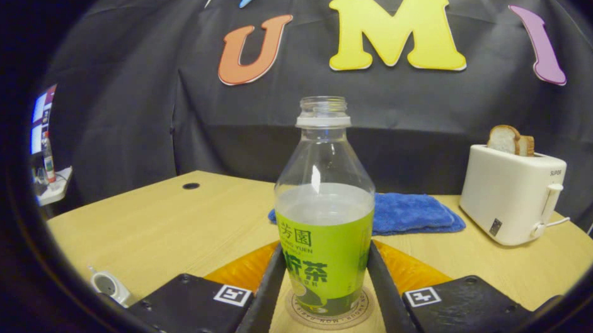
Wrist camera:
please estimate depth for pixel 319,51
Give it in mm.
Its depth is about 497 mm.

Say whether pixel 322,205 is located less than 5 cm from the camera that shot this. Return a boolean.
false

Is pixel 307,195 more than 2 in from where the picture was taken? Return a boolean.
true

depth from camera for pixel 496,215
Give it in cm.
About 19.5 cm.

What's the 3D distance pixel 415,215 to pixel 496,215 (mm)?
About 155 mm apart.

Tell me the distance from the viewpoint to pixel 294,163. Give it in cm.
Pixel 294,163 sits about 11.3 cm away.

